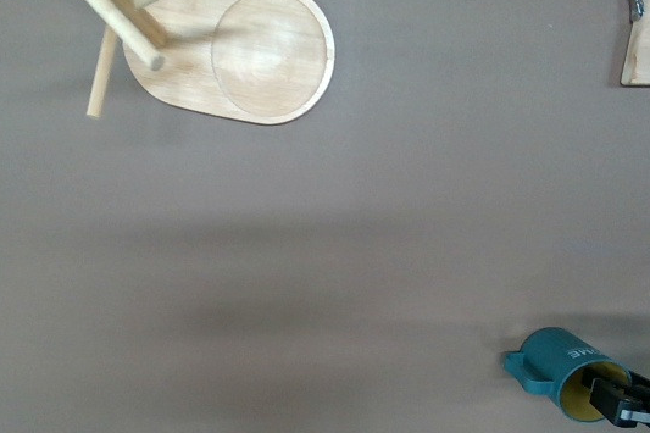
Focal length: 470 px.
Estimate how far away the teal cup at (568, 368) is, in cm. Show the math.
Physical span ≈ 7.7 cm
Opposite edges: (549, 398), (585, 342)
Span in pixels = √((585 − 549)² + (398 − 342)²) = 67 px
Distance from the camera = focal length × physical span ÷ span in pixels = 470 × 7.7 ÷ 67 = 54.0 cm
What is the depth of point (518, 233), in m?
0.550
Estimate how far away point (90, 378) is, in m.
0.605
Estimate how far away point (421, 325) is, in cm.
58.5
